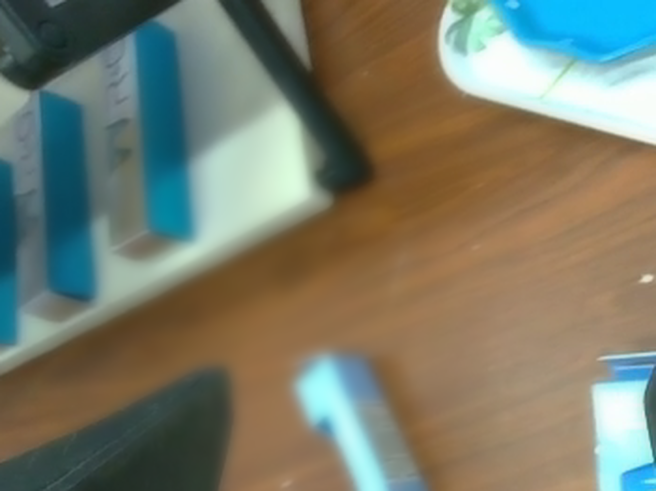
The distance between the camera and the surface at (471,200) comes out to 43 cm.
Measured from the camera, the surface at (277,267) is 53 cm away.
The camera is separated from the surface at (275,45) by 46 cm.
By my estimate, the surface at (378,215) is 48 cm from the camera.
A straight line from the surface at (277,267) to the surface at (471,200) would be 16 cm long.
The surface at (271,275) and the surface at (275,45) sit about 16 cm from each other.
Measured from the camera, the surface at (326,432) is 44 cm away.
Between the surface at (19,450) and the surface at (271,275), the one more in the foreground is the surface at (271,275).
